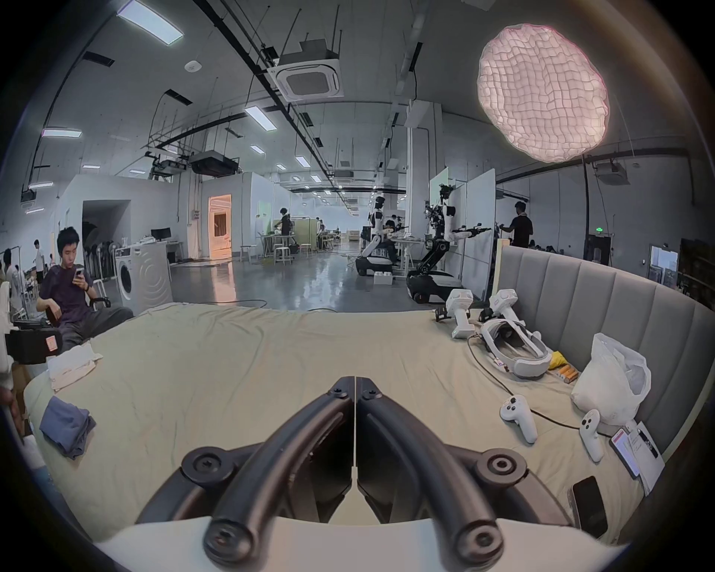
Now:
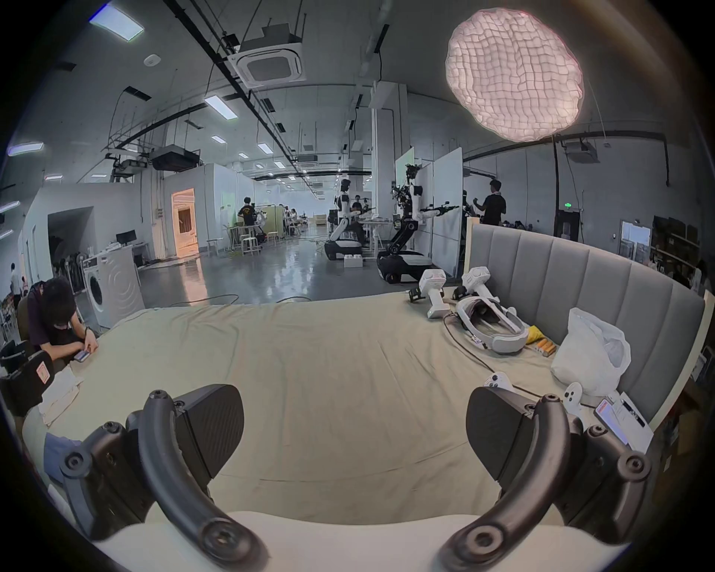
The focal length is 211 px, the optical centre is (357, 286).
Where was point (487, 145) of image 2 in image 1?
[520, 167]
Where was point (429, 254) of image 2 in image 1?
[459, 276]
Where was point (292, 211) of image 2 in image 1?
[326, 225]
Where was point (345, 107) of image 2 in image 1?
[382, 125]
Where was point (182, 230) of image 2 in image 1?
[217, 234]
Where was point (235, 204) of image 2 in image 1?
[271, 214]
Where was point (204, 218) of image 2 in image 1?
[239, 224]
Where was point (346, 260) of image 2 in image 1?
[376, 276]
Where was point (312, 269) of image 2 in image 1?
[342, 283]
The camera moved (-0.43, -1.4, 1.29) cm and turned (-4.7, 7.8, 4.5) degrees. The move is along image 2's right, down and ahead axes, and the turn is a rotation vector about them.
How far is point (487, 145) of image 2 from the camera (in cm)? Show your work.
Same point in image 1: (520, 167)
Lens distortion: too large to triangulate
Depth ≈ 551.6 cm
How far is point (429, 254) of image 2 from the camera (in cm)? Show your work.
Same point in image 1: (459, 276)
Lens distortion: too large to triangulate
Depth ≈ 348.6 cm
